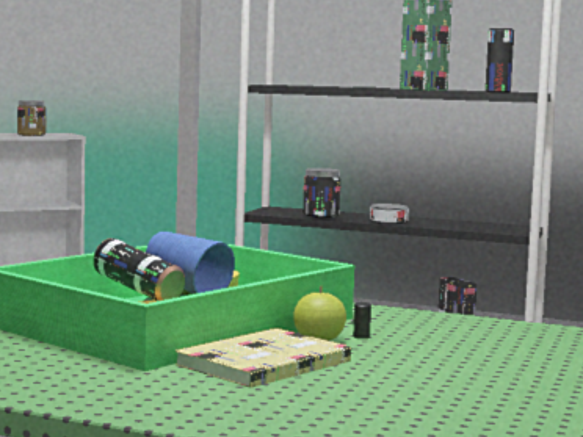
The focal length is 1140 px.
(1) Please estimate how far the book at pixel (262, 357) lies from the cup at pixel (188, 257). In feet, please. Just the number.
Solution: 0.8
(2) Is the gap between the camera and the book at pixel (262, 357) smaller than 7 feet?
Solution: Yes
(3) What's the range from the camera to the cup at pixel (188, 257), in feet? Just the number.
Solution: 4.9
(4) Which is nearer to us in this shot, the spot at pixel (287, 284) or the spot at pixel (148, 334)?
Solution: spot at pixel (148, 334)
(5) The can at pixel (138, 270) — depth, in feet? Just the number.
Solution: 4.9
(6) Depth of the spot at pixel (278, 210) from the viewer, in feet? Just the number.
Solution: 8.8
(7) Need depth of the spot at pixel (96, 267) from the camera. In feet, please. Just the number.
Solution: 5.1
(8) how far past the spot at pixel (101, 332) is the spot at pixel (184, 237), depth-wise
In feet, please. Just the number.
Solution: 0.7
